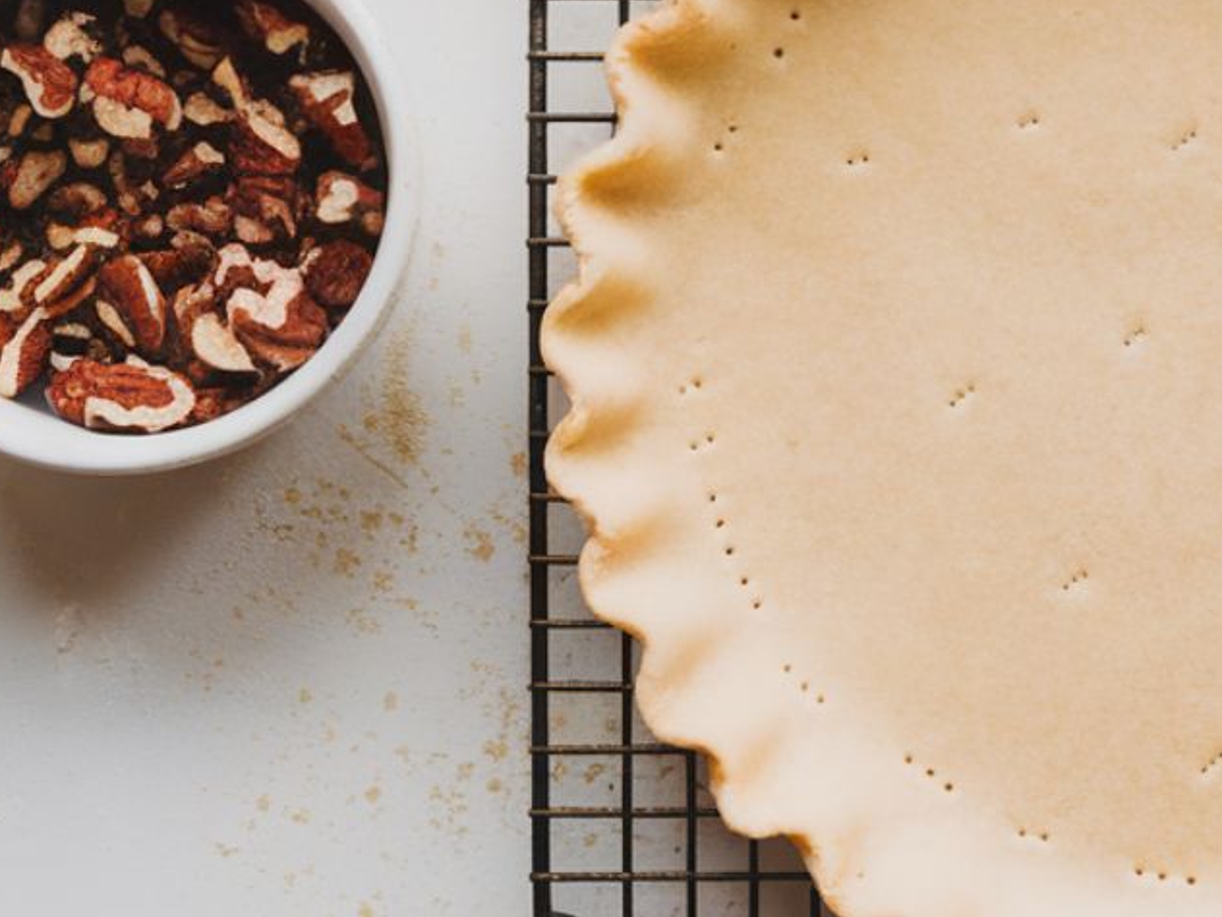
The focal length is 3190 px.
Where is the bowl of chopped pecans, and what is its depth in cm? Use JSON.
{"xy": [113, 180], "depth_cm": 58.6}
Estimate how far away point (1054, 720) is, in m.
0.586
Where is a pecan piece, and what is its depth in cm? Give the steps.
Pixel: (122, 395)
Endpoints: (51, 389), (192, 403)
Size in pixels = sqrt((192 - 51)^2 + (403 - 389)^2) = 142 px
True size ≈ 2.6 cm
Depth = focal length * true size / size in pixels = 3190 * 2.6 / 142 = 58.4 cm
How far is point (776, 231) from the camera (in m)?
0.583
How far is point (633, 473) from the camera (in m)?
0.573
